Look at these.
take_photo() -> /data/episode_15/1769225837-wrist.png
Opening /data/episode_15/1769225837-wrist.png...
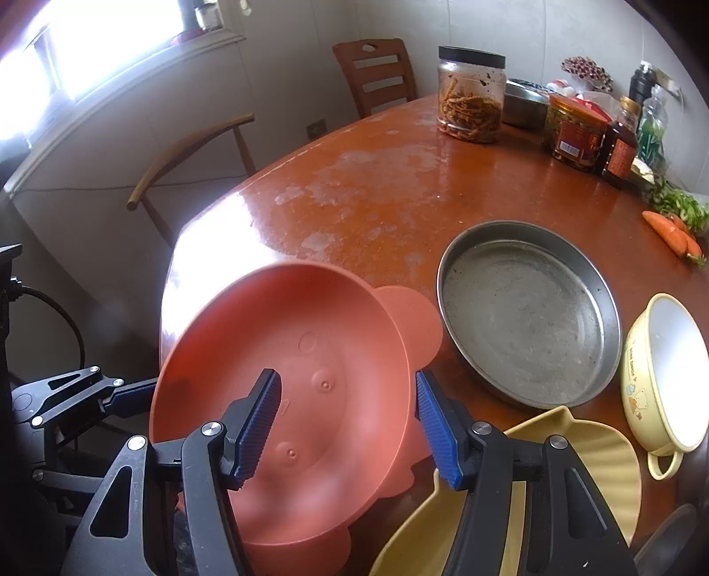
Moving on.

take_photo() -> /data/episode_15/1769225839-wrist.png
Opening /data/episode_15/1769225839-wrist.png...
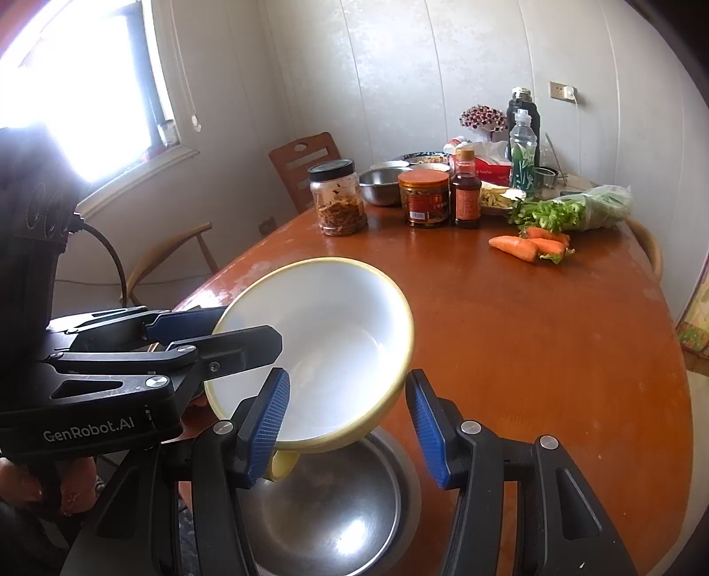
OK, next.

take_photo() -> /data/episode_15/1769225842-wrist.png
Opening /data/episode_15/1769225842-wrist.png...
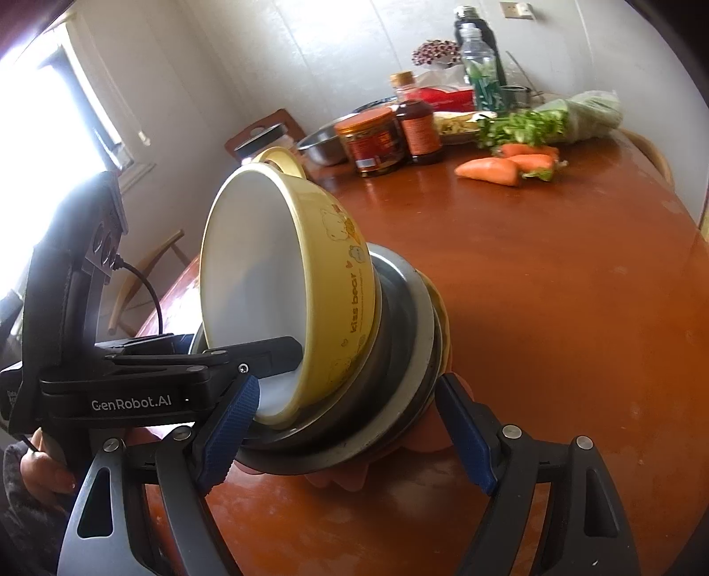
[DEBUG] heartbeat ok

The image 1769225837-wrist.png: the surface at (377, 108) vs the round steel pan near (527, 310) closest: round steel pan near (527, 310)
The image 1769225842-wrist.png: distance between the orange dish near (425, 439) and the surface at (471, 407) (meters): 0.075
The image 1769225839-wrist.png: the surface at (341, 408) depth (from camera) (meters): 0.134
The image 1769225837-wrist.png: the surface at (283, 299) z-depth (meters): 0.159
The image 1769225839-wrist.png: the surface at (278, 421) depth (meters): 0.099
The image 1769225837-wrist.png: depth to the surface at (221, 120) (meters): 0.727
